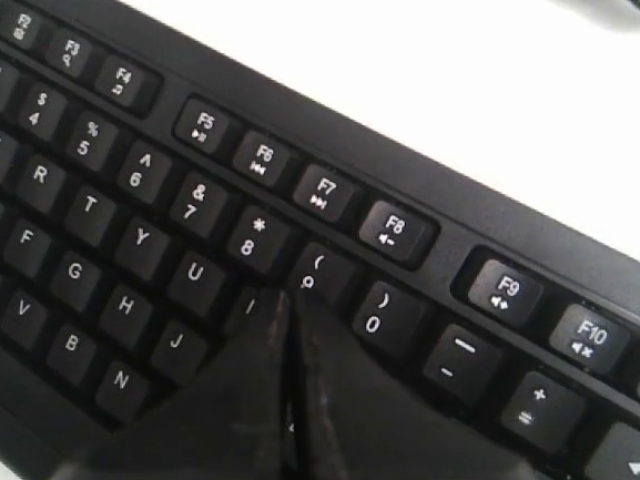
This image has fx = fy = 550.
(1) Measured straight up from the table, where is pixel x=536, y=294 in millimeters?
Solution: 25
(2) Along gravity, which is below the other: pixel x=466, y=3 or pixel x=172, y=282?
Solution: pixel x=466, y=3
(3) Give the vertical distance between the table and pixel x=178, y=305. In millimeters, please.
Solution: 19
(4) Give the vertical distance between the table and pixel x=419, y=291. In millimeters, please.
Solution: 21
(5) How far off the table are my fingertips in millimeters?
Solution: 41
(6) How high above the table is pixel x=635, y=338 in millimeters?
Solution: 25
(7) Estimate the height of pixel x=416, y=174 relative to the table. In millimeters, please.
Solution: 21
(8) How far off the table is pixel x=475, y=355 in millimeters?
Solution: 24
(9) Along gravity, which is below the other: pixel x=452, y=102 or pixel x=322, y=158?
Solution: pixel x=452, y=102
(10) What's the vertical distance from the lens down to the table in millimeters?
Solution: 159
